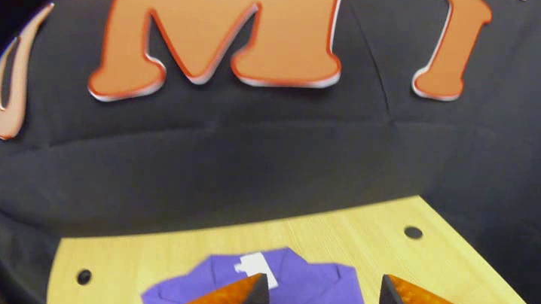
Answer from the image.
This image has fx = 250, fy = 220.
Query: What depth would a depth sensor at the camera report for the small white neck label @ (257,265)?
Result: approximately 18.7 in
Query: I want to know how far the surface at (260,49) is from the camera.
Result: approximately 13.1 in
Query: Estimate the real-world distance between the small white neck label @ (257,265) and the light wooden table @ (369,233).
Result: approximately 12.2 in
Query: Is the surface at (229,80) nearer the camera than the light wooden table @ (369,233) is? Yes or no?
Result: yes
Query: Tell me how far it is between the surface at (200,36) and the surface at (260,49).
Result: approximately 3.7 in
Query: Which lies at a shorter distance from the camera: the surface at (361,164) or the surface at (161,45)?
Result: the surface at (161,45)
